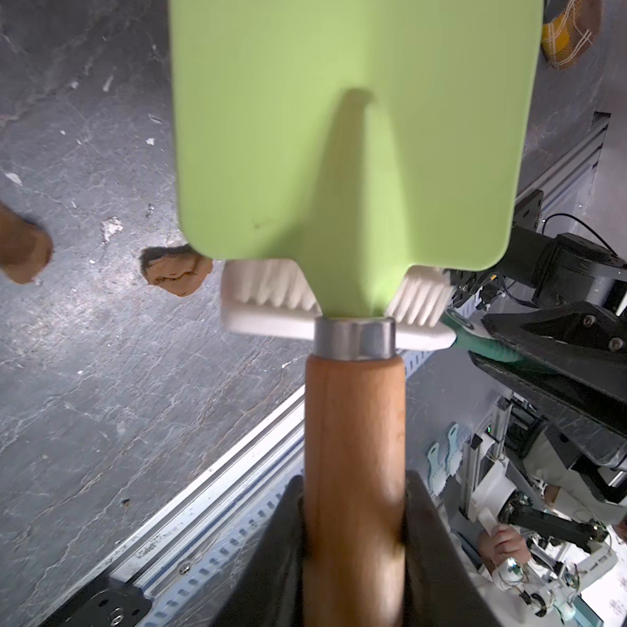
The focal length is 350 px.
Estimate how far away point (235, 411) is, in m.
0.283
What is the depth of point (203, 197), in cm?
6.6
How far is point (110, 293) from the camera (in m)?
0.188
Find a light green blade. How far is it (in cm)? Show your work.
Position in the image: (353, 105)
Edge pixels: (176, 155), (520, 155)
Size in the image = 520 − 176 = 344 px
Physical size ≈ 6.9 cm
Depth = focal length × physical size / size in the image = 350 × 6.9 / 344 = 7.0 cm
